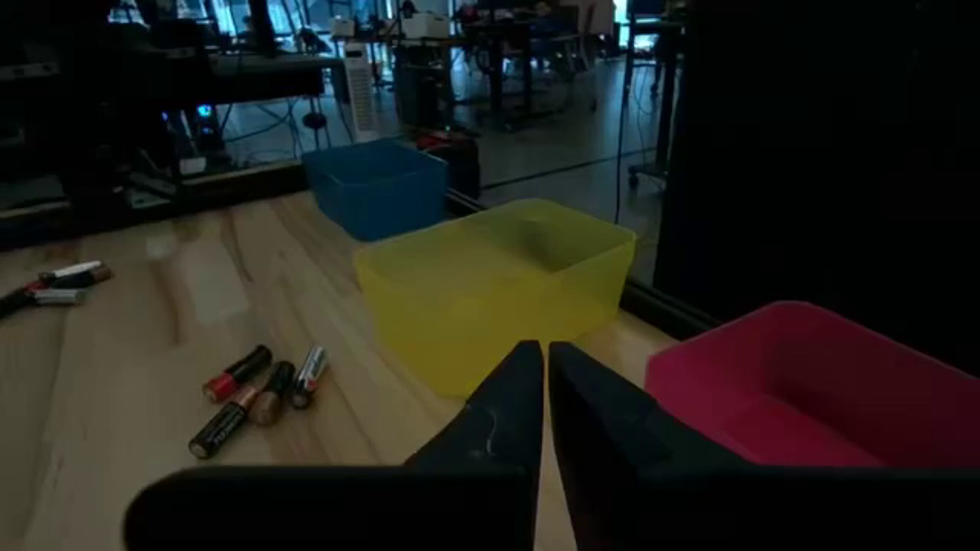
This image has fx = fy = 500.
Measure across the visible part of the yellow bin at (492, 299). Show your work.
Actual size ≈ 19.7 cm
Opposite edges: (379, 333), (634, 248)
Size in the image = √((634 − 379)² + (333 − 248)²) = 269 px
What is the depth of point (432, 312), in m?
0.30
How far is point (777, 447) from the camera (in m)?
0.26
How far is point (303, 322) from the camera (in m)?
0.40
